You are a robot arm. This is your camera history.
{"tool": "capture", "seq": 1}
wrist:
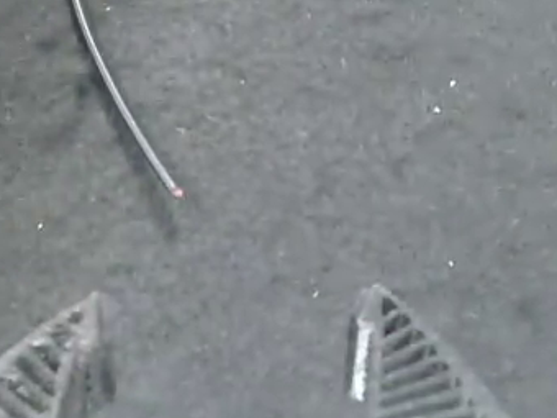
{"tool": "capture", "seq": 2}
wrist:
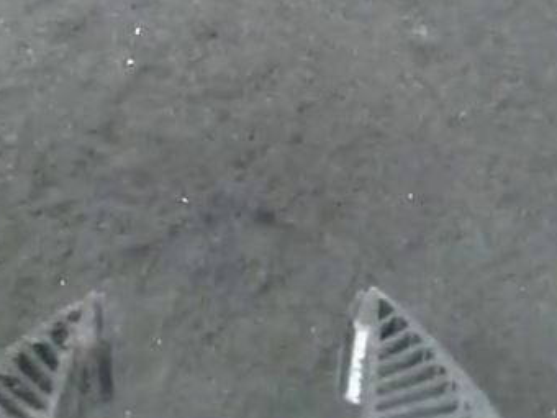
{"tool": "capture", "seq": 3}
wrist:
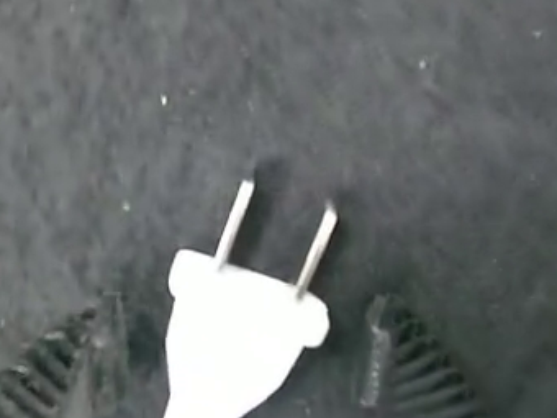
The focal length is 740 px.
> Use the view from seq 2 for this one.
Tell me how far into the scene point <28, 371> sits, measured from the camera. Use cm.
10.9
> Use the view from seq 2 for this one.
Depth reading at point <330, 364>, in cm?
17.9
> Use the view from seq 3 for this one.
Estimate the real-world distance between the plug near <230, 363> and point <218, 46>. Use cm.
4.8
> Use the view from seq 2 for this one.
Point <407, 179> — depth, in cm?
19.8
